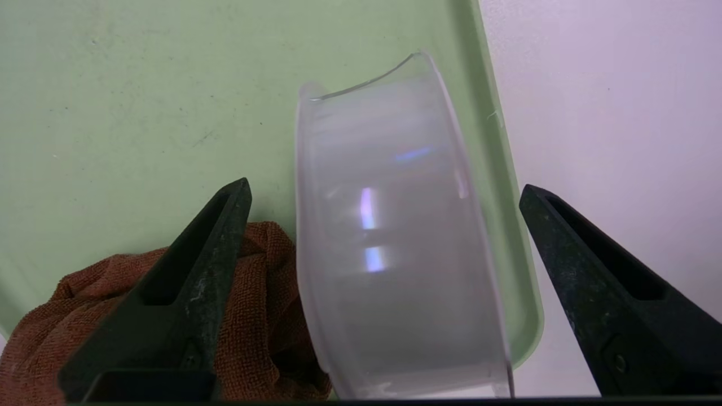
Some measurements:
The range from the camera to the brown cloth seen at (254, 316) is 12.6cm.
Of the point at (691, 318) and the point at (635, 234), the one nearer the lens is the point at (691, 318).
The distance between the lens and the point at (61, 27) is 14.8cm.
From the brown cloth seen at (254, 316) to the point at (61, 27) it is 14.2cm.
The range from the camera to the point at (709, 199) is 16.4cm.
